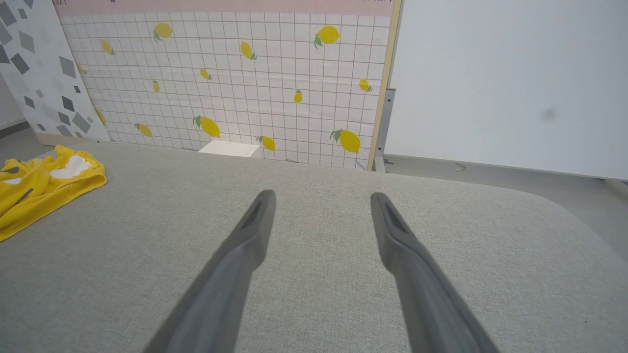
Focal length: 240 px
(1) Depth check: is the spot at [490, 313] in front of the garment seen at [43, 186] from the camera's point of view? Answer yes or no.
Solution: Yes.
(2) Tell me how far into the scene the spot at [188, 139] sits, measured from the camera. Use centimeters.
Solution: 105.9 cm.
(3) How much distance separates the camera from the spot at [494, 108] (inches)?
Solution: 37.0 in.
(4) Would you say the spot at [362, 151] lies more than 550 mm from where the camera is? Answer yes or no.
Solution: Yes.
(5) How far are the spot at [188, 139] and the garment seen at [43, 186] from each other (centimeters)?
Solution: 76.5 cm.
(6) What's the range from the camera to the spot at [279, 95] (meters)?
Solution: 0.878 m.
